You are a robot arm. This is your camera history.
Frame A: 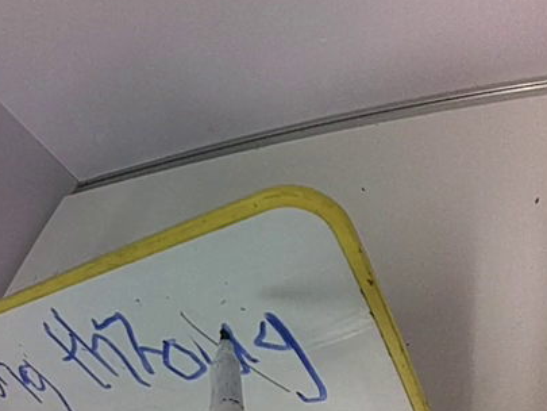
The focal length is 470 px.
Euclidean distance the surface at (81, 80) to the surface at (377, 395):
67.7 cm
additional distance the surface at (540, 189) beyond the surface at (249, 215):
20.5 cm
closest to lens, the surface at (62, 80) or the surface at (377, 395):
The surface at (377, 395)
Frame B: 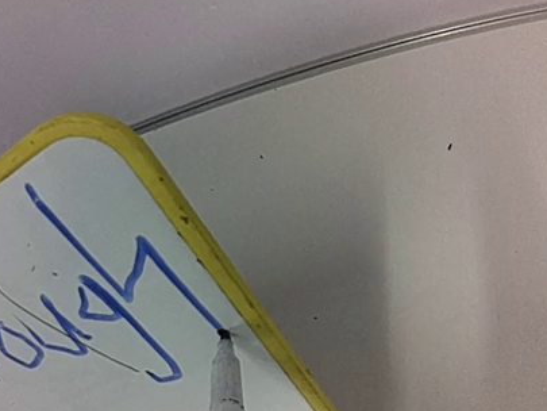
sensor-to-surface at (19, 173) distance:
11.0 cm
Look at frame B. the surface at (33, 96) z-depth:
61.0 cm
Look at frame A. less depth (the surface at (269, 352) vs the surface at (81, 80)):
The surface at (269, 352)
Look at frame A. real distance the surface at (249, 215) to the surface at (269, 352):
5.9 cm
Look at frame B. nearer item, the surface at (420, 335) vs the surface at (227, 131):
The surface at (420, 335)
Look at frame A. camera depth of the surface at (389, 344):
16.0 cm
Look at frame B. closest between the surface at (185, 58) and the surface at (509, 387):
The surface at (509, 387)
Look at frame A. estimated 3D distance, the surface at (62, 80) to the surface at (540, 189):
69.0 cm
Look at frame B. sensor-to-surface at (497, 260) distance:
25.2 cm
